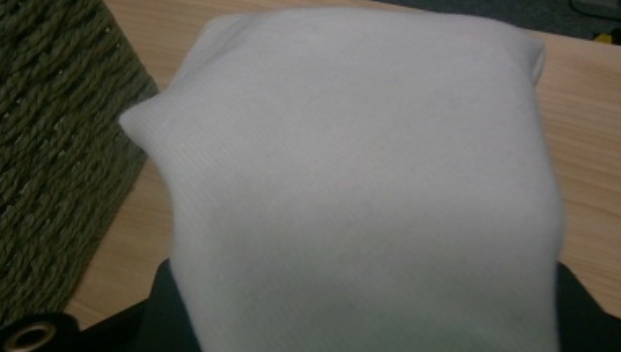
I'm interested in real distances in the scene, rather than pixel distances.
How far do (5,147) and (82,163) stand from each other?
0.035 m

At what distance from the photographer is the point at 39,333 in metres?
0.064

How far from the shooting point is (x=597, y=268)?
18.0 cm

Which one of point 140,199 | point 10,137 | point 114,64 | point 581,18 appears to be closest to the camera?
point 10,137

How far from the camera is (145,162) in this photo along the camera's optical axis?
0.208m

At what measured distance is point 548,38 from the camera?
0.811ft

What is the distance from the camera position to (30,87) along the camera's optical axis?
0.131 meters

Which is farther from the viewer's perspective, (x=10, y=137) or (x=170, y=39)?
(x=170, y=39)

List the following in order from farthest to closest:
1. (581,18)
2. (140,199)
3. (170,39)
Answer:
(581,18) → (170,39) → (140,199)

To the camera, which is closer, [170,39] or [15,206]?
[15,206]

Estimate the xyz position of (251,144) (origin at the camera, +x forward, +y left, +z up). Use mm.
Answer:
(63, 10, 6)

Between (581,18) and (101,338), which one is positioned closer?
(101,338)

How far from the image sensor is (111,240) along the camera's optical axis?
18.8 centimetres

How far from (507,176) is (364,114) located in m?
0.027

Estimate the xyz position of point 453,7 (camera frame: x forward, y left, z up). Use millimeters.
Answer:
(1107, -447, 526)

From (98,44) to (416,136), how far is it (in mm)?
154

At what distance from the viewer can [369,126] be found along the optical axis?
2.57 inches

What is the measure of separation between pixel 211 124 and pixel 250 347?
39 mm

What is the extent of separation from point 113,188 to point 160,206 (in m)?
0.026

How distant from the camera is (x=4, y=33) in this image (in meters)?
0.118

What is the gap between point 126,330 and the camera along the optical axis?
0.070 metres

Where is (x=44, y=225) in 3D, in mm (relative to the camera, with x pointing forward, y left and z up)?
(153, 116, -22)
